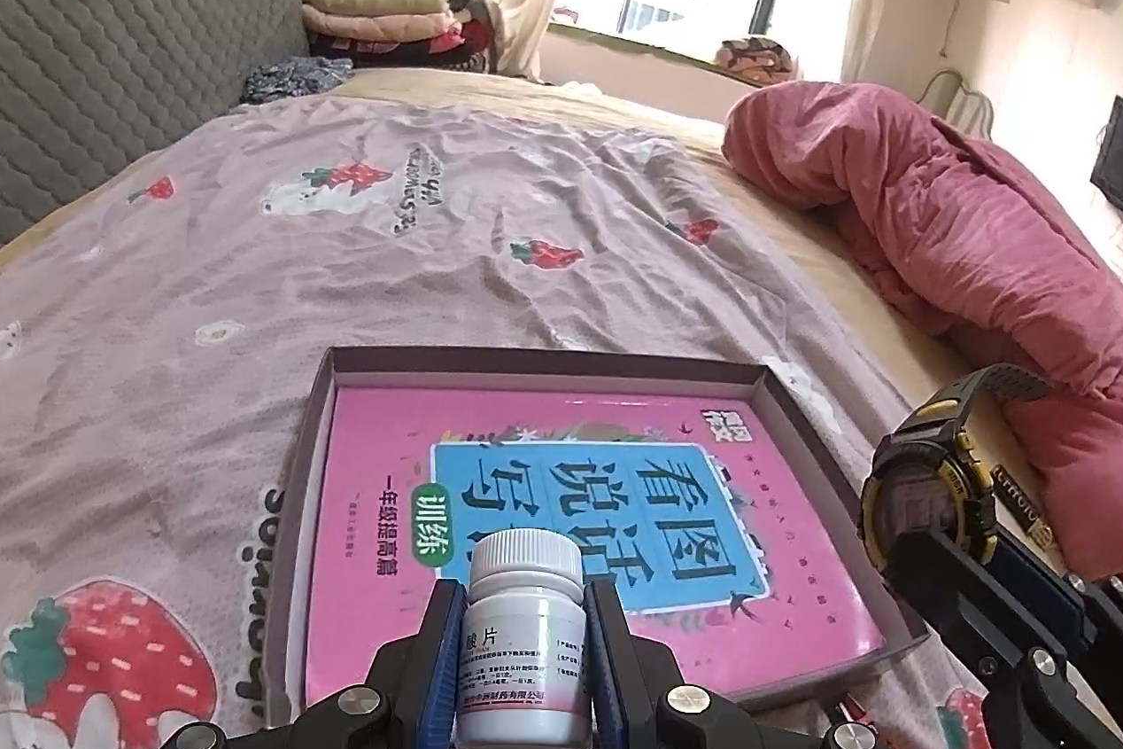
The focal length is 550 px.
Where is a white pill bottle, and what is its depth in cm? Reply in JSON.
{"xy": [523, 645], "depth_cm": 9.8}
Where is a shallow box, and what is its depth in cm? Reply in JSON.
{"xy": [327, 415], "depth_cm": 29.6}
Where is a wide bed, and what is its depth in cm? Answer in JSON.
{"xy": [203, 344], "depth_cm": 32.8}
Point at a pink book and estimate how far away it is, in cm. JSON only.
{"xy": [539, 486], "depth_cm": 29.3}
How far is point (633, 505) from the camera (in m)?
0.292
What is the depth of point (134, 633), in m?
0.187
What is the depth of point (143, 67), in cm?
57.2
